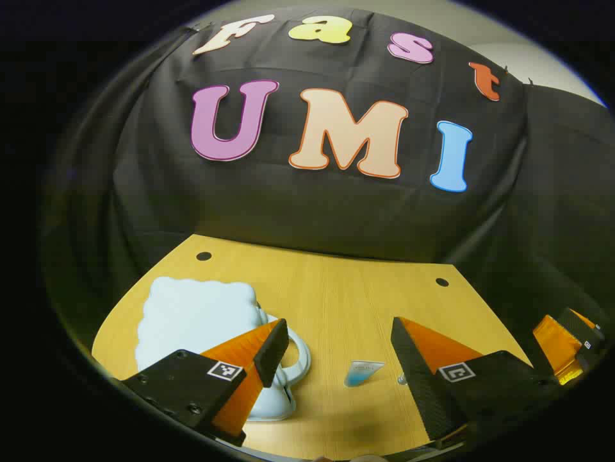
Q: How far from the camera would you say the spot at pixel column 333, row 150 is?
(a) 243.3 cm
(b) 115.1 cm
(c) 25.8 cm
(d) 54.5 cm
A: d
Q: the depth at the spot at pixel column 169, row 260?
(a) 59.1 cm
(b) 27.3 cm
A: a
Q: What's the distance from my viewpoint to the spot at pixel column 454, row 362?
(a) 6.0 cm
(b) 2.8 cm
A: a
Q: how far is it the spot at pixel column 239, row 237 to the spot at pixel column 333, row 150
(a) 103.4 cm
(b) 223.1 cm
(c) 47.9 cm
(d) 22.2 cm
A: c
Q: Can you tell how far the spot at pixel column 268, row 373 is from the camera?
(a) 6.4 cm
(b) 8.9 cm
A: b
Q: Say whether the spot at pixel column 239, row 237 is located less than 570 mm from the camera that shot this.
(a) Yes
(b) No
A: b
